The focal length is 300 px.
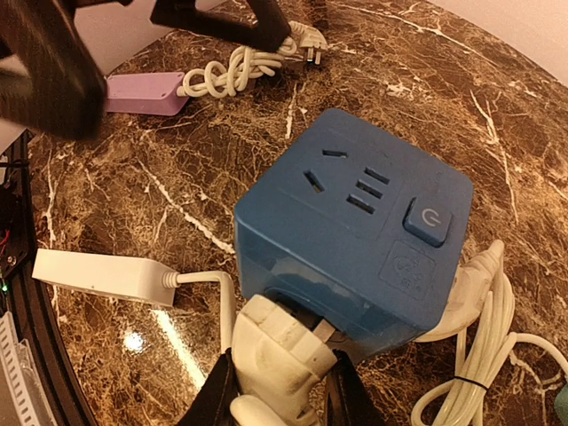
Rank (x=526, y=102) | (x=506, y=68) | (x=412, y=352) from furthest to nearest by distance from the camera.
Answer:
(x=506, y=68)
(x=526, y=102)
(x=412, y=352)

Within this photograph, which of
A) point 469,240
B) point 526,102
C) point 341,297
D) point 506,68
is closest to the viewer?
point 341,297

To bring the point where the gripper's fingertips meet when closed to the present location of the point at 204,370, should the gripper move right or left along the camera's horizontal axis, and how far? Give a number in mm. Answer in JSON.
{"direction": "left", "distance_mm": 57}

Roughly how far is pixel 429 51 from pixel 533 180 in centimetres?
21.4

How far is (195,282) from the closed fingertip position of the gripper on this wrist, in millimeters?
173

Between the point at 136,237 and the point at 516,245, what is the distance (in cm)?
36.0

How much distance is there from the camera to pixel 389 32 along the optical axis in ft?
1.167

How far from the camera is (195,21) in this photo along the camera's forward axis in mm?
119

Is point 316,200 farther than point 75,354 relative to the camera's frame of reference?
No

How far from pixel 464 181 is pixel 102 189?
356 millimetres

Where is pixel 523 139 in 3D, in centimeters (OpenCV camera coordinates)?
(27.1, -8.1, 25.0)

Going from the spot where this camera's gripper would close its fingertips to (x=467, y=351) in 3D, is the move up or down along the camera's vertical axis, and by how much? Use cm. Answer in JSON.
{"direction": "down", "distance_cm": 5.4}

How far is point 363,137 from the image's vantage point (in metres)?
0.092

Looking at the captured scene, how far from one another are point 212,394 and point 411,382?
0.184 meters

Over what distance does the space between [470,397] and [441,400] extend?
0.041 m

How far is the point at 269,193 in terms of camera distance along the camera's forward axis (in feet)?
0.253

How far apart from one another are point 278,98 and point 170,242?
0.196 m

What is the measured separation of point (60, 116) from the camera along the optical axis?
0.144 ft

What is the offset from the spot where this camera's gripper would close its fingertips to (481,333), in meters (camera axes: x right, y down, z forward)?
(0.136, 0.027, 0.066)

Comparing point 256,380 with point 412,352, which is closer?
point 256,380

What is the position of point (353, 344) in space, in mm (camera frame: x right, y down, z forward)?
(23, 39, 82)

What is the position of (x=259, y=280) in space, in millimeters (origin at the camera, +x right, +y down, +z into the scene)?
(-5, 19, 86)

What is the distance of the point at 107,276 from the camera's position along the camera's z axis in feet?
0.697

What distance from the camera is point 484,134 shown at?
0.858 ft

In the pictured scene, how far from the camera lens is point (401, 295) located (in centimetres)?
6.4

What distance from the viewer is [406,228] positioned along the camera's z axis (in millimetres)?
73
